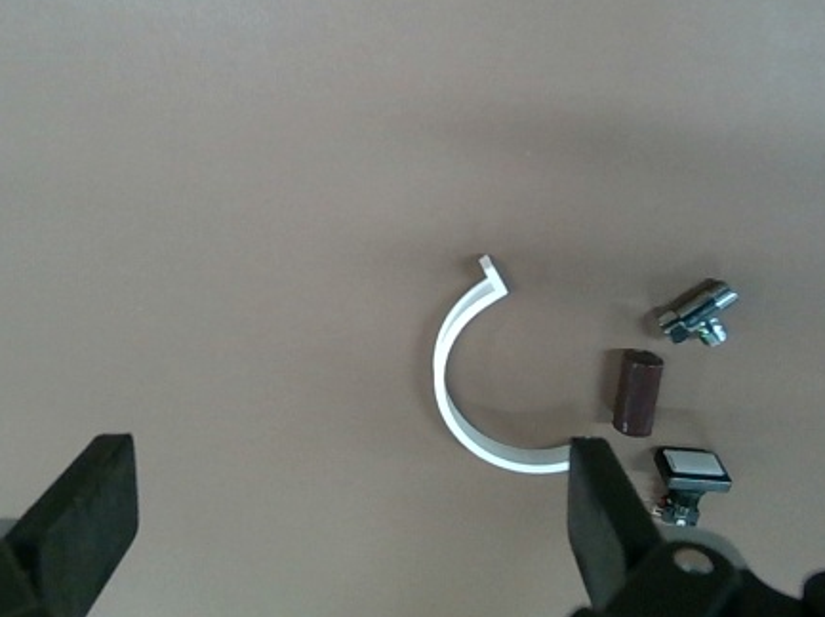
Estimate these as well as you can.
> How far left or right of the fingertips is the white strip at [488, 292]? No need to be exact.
76 millimetres to the right to line up with the white strip at [488, 292].
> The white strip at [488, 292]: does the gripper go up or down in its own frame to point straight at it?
To aim directly at the white strip at [488, 292], the end effector must shift, in its own frame, down.
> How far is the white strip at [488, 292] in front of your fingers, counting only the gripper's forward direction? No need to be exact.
About 381 millimetres.
